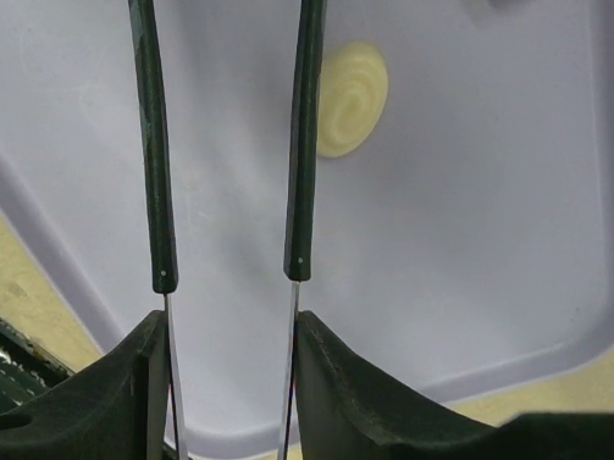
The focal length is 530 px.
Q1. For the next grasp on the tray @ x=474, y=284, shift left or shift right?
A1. right

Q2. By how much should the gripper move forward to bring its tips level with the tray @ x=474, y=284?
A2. 52 millimeters

